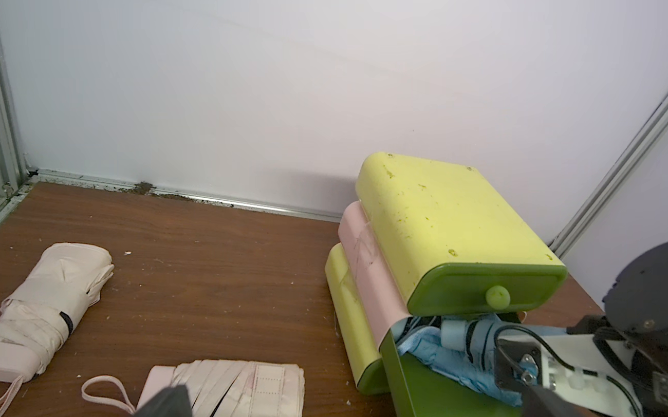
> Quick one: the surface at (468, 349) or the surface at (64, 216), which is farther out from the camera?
surface at (64, 216)
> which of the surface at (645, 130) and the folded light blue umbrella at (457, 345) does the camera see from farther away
surface at (645, 130)
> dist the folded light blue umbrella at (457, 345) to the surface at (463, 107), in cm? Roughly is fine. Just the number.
45
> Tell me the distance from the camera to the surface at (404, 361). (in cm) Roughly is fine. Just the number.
39
